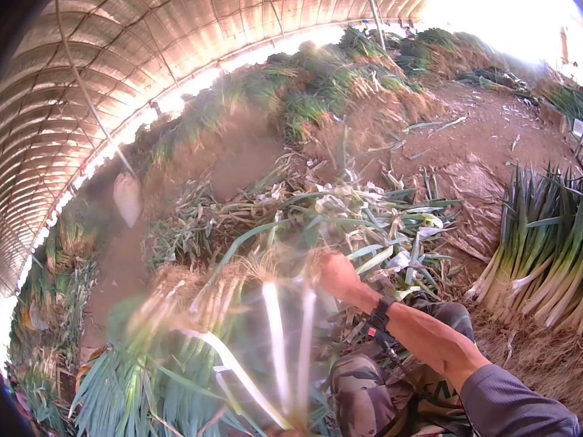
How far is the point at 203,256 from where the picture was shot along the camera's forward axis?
4.481ft

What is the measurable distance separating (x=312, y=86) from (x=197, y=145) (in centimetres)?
132.0

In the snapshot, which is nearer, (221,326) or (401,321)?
(401,321)

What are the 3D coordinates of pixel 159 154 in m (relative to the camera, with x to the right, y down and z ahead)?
(-1.574, -0.765, 2.256)

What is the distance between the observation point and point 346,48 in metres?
1.970

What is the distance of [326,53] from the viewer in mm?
1775

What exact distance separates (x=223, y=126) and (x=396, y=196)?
184.6 cm

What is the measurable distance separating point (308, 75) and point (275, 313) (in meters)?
2.173

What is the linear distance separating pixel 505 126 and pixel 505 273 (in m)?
1.401

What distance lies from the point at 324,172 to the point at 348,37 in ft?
6.214

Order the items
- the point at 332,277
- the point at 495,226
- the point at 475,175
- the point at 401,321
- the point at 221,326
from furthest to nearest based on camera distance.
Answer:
the point at 475,175 → the point at 495,226 → the point at 221,326 → the point at 332,277 → the point at 401,321

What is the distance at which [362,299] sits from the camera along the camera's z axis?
1.207 feet

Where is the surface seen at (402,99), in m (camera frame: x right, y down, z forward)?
(0.901, -1.010, 1.511)

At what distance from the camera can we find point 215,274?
74.2cm

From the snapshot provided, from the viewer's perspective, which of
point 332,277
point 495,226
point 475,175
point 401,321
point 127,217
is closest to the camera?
point 401,321

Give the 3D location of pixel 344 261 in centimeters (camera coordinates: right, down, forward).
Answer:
(10.2, 8.3, 42.0)

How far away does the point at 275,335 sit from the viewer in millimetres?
332

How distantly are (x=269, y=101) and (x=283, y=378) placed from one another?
7.556ft

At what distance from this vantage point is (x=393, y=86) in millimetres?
1562

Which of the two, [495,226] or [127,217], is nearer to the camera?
[495,226]

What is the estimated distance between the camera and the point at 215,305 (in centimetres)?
68.4

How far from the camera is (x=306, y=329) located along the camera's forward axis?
395 millimetres

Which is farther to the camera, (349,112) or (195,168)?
(195,168)
